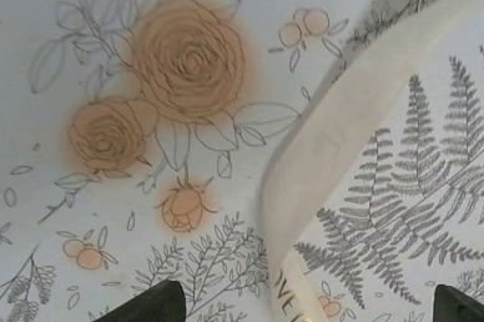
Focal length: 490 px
- Suppose a straight sweep across the picture passes the rose at (187,56) and then the cream ribbon at (331,137). Does it end on the left or right side?
- Right
- Asked which side of the cream ribbon at (331,137) the rose at (187,56) is on, which answer would be the truth, right or left?
- Left
